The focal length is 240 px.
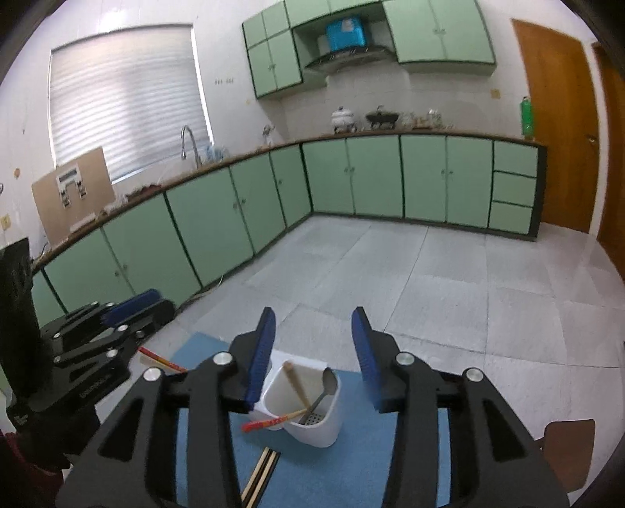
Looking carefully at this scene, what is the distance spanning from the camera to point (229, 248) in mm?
1601

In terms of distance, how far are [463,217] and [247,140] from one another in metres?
2.107

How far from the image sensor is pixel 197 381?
67 mm

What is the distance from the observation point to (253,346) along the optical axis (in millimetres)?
94

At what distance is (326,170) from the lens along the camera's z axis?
6.807 feet

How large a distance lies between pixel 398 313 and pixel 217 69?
252.8 cm

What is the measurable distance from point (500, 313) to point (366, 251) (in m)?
0.987

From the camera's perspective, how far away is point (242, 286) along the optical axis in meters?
1.535

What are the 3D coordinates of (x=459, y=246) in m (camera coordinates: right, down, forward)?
(1.035, -0.064, 1.467)

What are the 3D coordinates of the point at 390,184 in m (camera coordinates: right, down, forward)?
(0.626, -0.577, 1.812)

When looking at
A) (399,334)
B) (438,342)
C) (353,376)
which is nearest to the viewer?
(353,376)

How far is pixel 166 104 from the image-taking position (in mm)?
1407

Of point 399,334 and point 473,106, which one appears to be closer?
point 399,334

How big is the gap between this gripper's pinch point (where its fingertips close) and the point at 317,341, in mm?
988

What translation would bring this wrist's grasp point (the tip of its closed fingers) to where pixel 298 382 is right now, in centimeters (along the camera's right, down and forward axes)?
(-1.7, 10.3, 10.8)

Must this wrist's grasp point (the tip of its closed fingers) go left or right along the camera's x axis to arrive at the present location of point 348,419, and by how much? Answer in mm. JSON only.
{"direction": "right", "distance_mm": 49}

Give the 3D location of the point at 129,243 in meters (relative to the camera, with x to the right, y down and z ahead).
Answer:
(-1.003, -0.067, 1.023)

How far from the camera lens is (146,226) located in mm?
1095

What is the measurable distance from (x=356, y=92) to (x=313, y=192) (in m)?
1.148

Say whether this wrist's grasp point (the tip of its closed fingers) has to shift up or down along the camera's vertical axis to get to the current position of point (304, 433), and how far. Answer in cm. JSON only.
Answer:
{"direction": "down", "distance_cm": 15.3}

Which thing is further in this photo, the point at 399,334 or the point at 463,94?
the point at 463,94

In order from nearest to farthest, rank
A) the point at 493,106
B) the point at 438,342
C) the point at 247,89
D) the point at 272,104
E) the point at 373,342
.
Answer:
the point at 373,342 < the point at 438,342 < the point at 493,106 < the point at 247,89 < the point at 272,104

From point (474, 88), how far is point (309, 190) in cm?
190.3

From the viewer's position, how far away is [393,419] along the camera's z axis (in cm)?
26.5

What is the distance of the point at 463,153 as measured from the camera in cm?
133.8

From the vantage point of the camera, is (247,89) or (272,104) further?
(272,104)

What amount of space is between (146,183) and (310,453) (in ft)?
6.379
